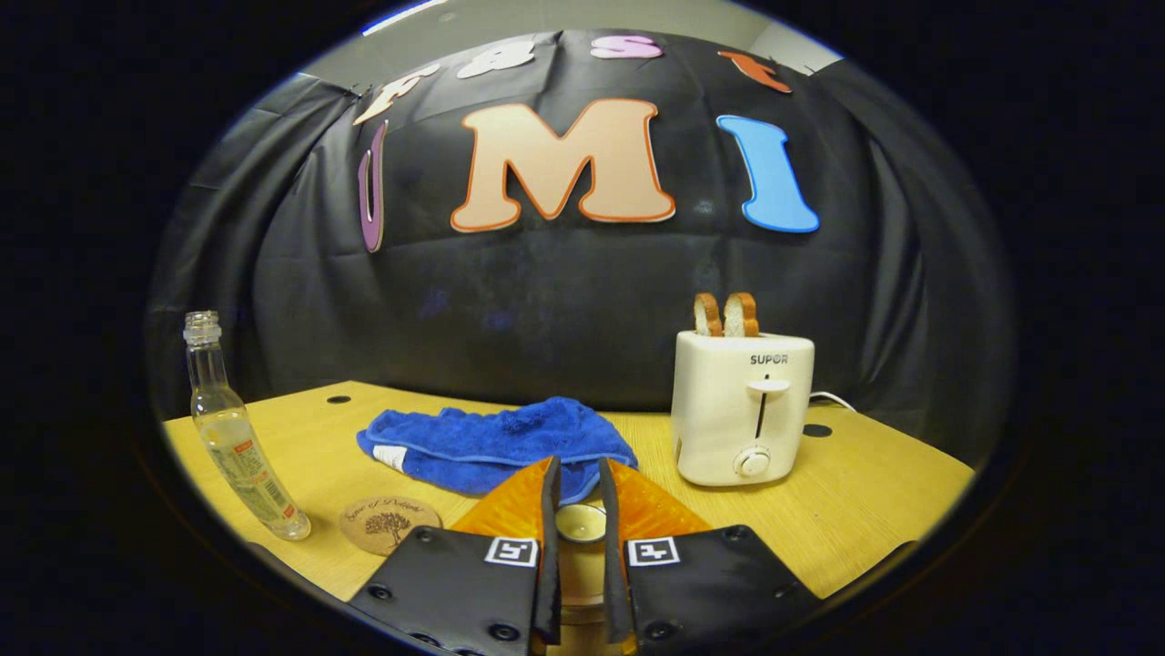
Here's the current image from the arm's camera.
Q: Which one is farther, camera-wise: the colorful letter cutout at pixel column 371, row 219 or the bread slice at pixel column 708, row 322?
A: The farther one is the colorful letter cutout.
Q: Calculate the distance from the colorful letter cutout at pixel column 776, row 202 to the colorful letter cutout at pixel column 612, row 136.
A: 31.8 centimetres
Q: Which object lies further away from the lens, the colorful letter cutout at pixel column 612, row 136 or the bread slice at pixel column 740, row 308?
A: The more distant is the colorful letter cutout.
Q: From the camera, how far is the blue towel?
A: Its depth is about 27.7 centimetres.
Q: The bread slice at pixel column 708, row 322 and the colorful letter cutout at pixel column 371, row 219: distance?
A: roughly 67.0 centimetres
